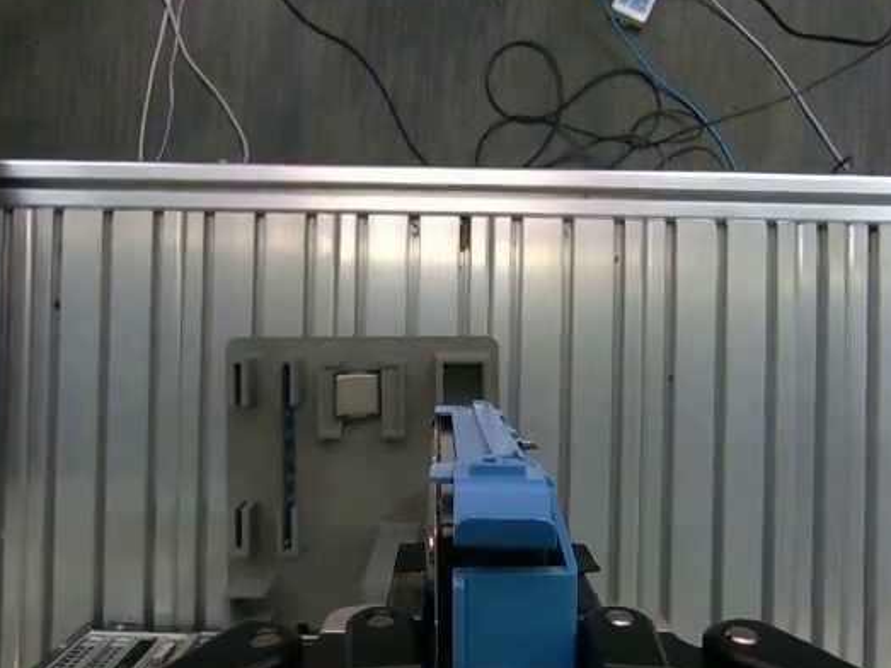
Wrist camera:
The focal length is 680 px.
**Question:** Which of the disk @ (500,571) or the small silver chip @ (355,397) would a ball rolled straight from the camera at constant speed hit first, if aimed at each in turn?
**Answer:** the disk

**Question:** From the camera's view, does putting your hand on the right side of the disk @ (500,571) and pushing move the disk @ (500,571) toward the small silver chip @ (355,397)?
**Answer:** yes

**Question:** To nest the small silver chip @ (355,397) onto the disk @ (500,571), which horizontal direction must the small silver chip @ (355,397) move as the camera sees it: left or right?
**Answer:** right

